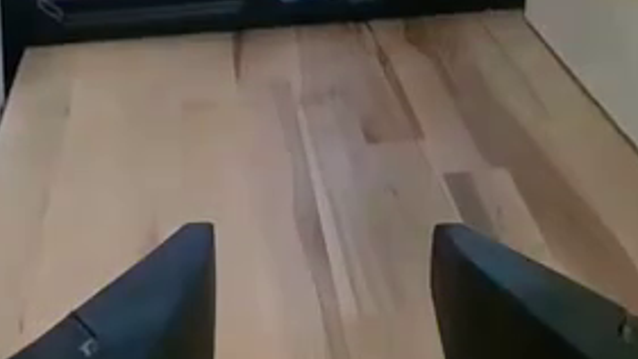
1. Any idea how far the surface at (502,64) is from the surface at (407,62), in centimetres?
~8.0 centimetres.
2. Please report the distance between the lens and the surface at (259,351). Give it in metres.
~0.401 metres.
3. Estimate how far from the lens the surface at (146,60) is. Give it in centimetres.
~64.2 centimetres.
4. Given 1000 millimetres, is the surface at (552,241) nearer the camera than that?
Yep.
